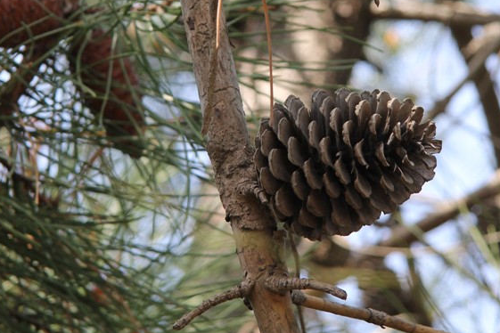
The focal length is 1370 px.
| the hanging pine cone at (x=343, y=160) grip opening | 7 centimetres |
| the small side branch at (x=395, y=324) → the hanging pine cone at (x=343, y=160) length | 10 centimetres |
